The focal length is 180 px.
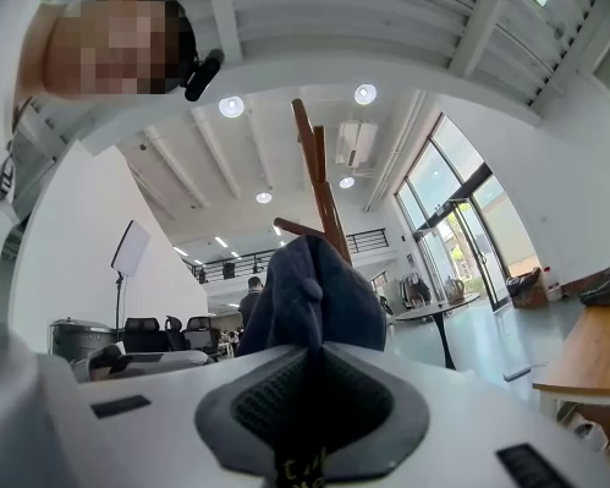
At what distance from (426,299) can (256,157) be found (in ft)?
21.400

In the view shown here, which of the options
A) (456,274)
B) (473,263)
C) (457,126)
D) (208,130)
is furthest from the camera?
(208,130)

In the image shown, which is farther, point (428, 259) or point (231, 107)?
point (428, 259)

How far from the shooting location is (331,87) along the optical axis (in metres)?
3.581

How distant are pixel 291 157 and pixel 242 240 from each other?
3449mm

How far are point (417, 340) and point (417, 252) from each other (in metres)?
2.860

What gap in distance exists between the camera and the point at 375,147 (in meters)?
4.797

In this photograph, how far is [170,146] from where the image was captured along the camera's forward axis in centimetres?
444.7

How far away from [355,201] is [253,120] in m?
4.463

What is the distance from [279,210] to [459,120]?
5801mm

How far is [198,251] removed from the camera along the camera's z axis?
667.3cm

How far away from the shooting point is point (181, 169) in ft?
16.829

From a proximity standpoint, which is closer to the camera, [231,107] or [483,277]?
[483,277]

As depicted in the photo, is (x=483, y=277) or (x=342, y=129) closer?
(x=483, y=277)

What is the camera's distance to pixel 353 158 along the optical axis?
15.217 feet

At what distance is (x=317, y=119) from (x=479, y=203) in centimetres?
435.1

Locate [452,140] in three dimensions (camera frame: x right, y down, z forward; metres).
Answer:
(3.194, -2.334, 3.069)

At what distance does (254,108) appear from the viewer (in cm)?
403.1

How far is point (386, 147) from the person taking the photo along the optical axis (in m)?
4.589

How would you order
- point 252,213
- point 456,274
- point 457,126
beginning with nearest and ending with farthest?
point 457,126 < point 456,274 < point 252,213

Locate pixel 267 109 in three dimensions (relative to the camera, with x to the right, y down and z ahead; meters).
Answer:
(-0.985, -3.419, 4.113)

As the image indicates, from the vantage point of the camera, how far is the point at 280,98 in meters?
3.892

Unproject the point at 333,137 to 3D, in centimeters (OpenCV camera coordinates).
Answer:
(76.6, -301.4, 480.4)
